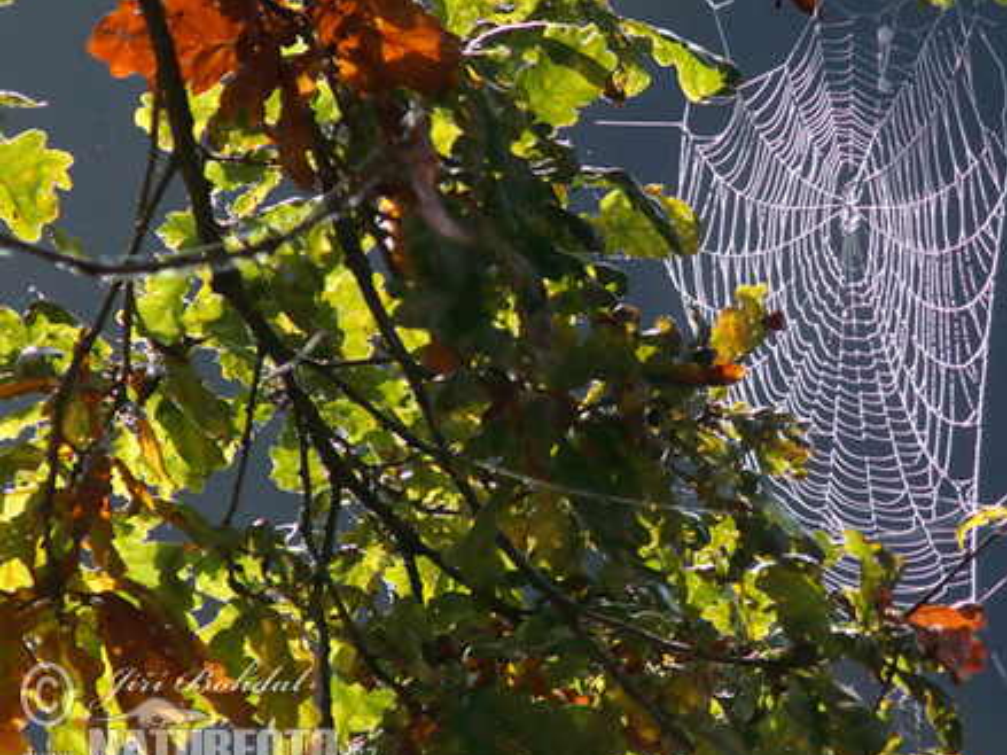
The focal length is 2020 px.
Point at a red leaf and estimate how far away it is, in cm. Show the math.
Position in the image: (186, 30)
Opposite edges: (92, 35), (237, 40)
Size in the image = √((237 - 92)² + (40 - 35)²) = 145 px
Real size ≈ 6.5 cm
Depth = focal length × real size / size in the image = 2020 × 6.5 / 145 = 90.6 cm
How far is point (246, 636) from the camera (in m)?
0.957
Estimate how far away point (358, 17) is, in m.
0.880
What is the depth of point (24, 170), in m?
1.053
